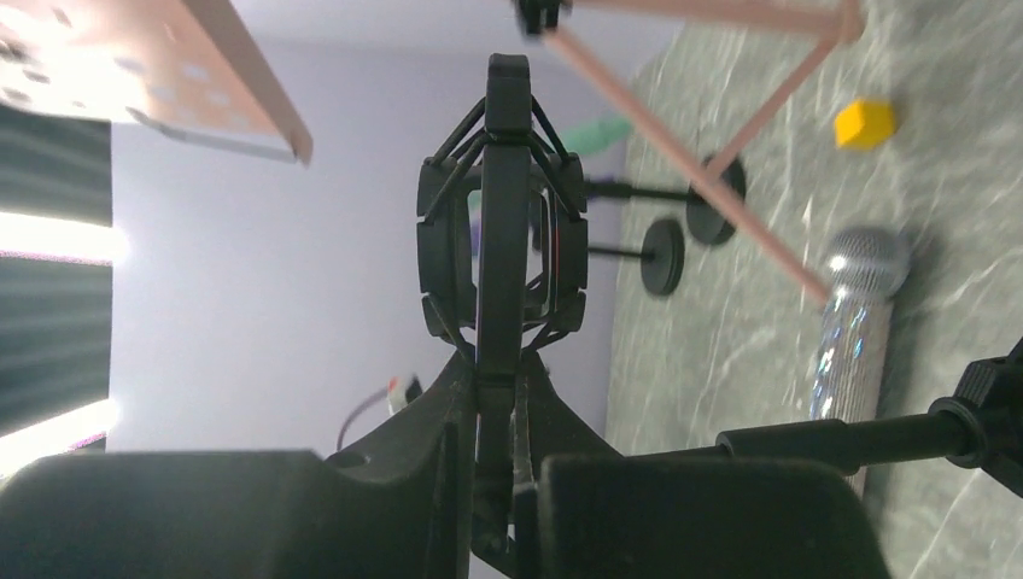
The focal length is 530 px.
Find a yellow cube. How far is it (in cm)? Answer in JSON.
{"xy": [864, 123], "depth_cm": 36.1}
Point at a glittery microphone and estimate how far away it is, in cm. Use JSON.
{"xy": [867, 250], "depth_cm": 33.2}
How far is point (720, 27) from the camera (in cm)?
61.9
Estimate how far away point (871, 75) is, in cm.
38.8
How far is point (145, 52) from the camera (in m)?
0.350
